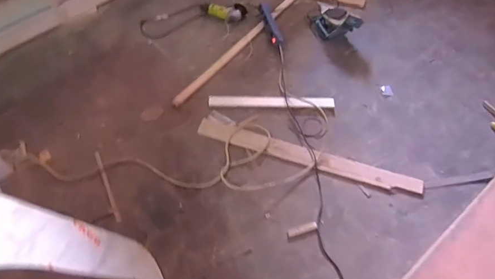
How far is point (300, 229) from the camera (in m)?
1.46
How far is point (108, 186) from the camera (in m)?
1.59
